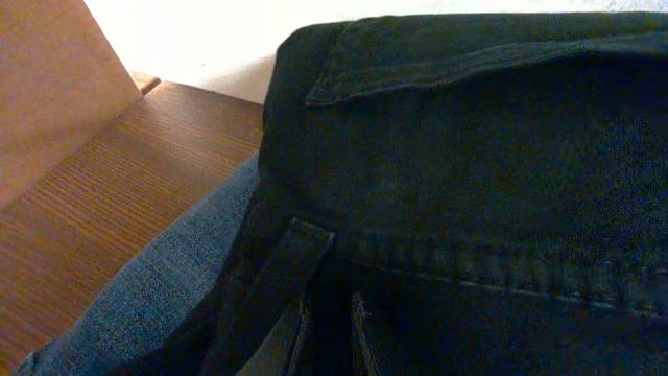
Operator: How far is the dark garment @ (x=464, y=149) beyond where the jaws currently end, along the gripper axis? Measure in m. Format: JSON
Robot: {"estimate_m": 0.010}
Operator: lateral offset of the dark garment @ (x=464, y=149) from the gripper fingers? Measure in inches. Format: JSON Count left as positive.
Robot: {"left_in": -1.3}
